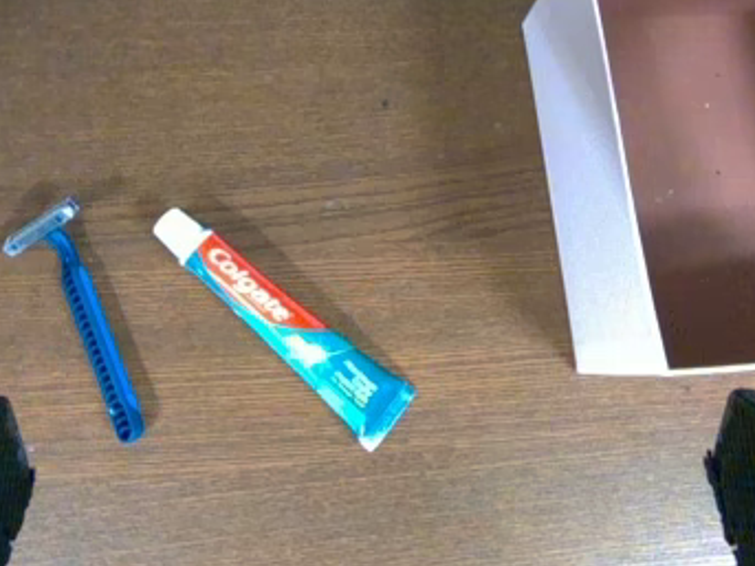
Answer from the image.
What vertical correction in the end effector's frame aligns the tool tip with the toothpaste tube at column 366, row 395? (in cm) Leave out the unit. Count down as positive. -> 16
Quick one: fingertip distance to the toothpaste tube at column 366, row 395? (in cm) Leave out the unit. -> 24
